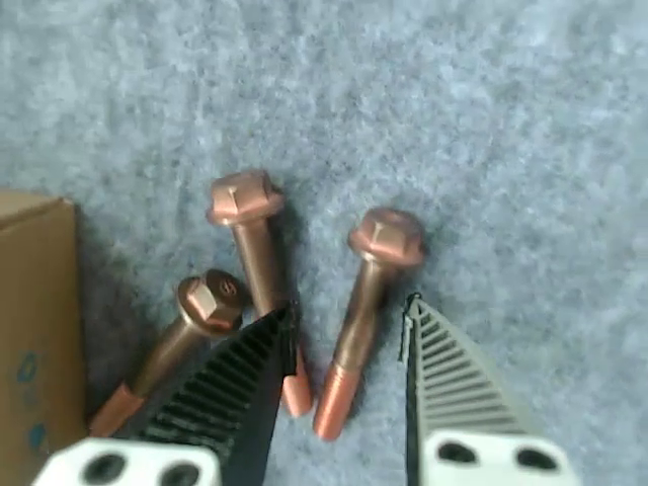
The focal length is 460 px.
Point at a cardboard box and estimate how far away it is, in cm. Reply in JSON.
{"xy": [35, 323], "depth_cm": 12.0}
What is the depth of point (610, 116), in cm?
11.0
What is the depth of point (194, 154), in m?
0.12
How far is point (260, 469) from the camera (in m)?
0.10
